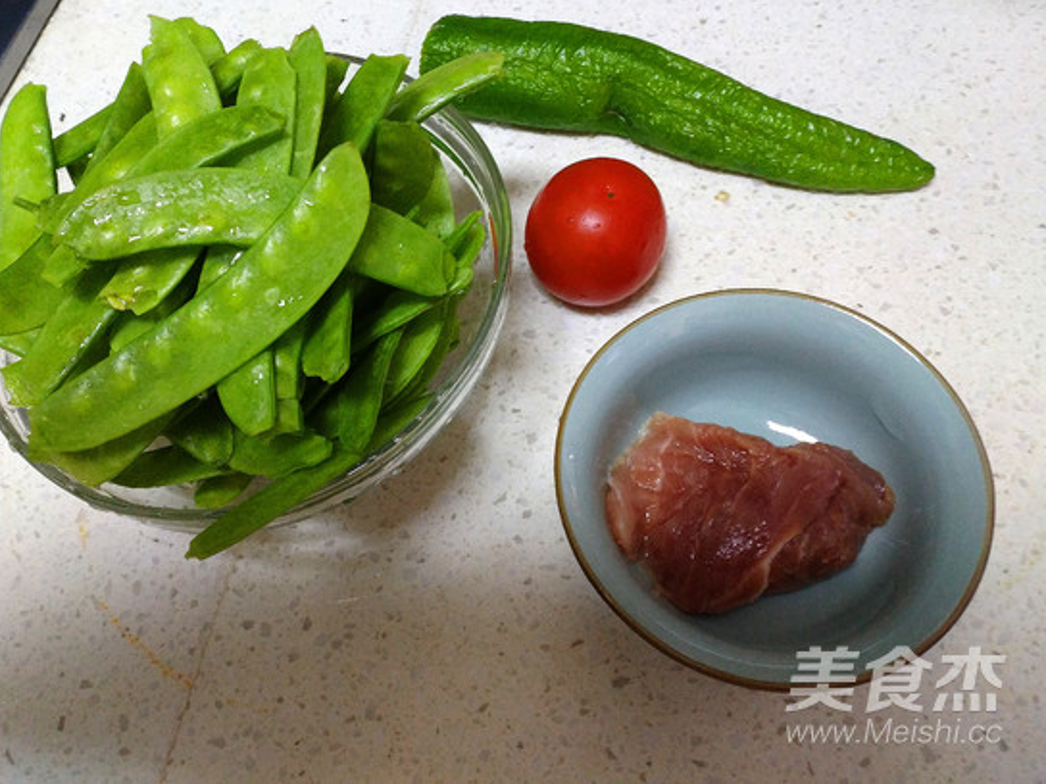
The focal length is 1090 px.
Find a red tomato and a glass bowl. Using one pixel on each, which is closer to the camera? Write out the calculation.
Red tomato: at (597, 231), depth ≈ 33.2 cm
Glass bowl: at (393, 454), depth ≈ 28.5 cm
Comparison: 28.5 < 33.2
Closer to the camera: glass bowl
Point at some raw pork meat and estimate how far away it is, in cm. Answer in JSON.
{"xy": [737, 510], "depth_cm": 30.5}
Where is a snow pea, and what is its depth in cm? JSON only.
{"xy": [218, 318], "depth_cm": 25.7}
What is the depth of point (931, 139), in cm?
38.8
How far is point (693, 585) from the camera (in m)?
0.296
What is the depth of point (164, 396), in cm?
25.6
